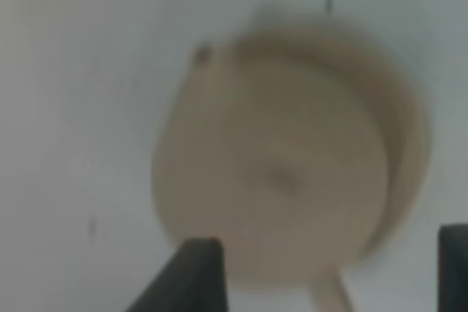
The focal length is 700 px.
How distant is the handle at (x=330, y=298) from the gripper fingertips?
About 193 mm
